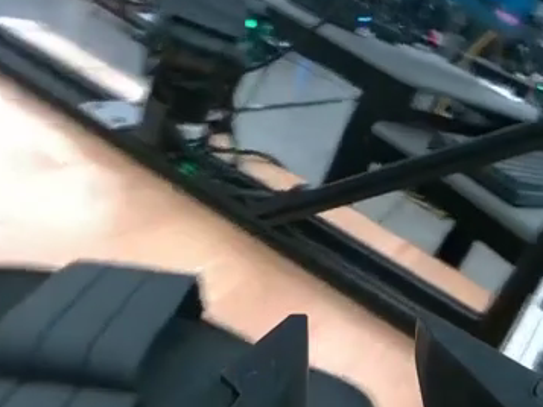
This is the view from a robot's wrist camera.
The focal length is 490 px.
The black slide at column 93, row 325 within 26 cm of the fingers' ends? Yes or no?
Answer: Yes.
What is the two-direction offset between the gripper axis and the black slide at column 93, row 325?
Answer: Left by 11.0 cm, down by 4.7 cm.
